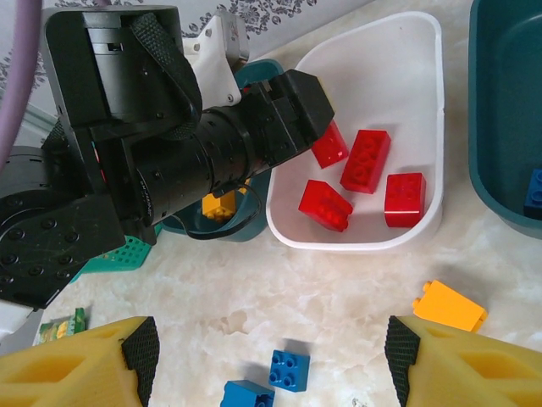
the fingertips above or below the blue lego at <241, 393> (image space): above
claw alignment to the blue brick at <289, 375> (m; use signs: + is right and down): (+0.017, +0.202)
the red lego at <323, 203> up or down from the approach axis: down
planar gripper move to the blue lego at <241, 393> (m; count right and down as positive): (-0.028, +0.226)
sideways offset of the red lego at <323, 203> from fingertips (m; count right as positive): +0.049
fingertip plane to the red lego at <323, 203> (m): 0.212
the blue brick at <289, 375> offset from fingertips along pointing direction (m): 0.141
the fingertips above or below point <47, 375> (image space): above
